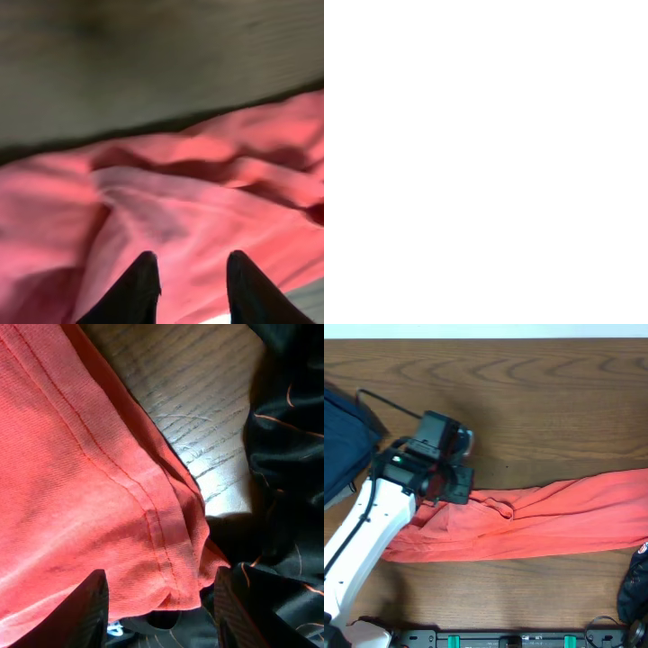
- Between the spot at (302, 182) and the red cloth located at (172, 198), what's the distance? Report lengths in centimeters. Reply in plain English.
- It's about 10.1 cm.
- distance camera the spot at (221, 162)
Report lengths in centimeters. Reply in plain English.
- Roughly 21.1 cm from the viewpoint.
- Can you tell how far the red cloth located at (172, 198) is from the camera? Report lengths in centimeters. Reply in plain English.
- Close to 20.7 cm.
